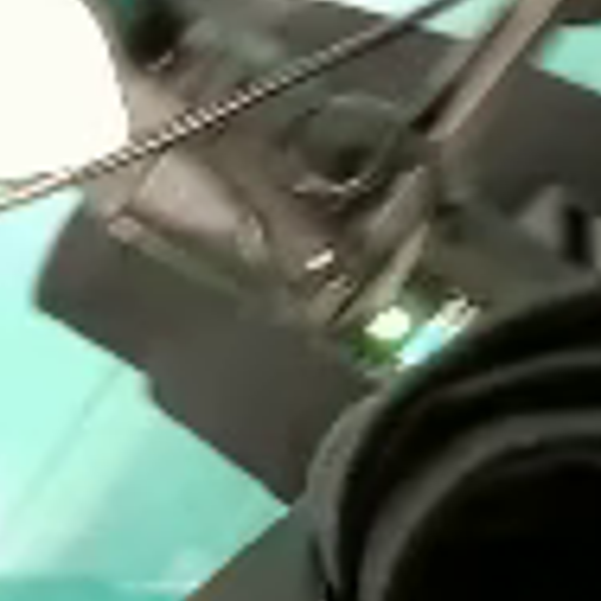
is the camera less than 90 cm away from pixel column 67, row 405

yes

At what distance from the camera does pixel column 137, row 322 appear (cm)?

around 62.2 cm

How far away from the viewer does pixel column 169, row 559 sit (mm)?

around 604 mm

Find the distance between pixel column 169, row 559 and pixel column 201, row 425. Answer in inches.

around 2.4 in

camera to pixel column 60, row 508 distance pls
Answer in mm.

around 653 mm

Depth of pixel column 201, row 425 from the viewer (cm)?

around 58.9 cm

